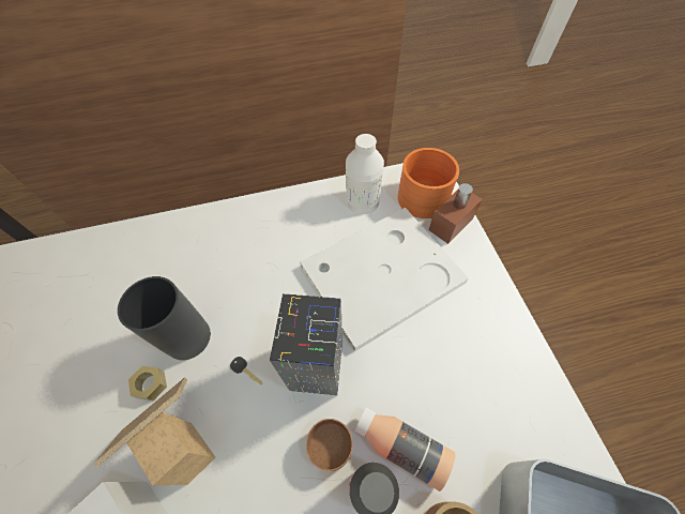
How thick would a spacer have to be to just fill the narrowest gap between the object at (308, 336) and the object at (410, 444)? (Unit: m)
Approx. 0.041 m.
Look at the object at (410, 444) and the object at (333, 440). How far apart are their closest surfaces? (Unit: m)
Approx. 0.006 m.
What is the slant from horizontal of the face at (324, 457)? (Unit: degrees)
Approx. 0°.
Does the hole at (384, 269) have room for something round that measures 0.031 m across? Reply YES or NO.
NO.
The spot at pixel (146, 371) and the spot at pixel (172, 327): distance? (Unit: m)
Approx. 0.109 m.
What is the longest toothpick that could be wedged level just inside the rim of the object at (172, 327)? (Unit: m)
Approx. 0.064 m.
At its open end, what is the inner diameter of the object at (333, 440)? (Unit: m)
Approx. 0.052 m.
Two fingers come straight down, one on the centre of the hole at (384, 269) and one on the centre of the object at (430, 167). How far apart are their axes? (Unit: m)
Approx. 0.174 m.
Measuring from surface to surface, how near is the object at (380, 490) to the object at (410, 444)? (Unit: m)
Approx. 0.012 m.
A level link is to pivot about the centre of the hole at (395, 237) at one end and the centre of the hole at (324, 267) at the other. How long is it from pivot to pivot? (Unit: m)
Approx. 0.128 m.
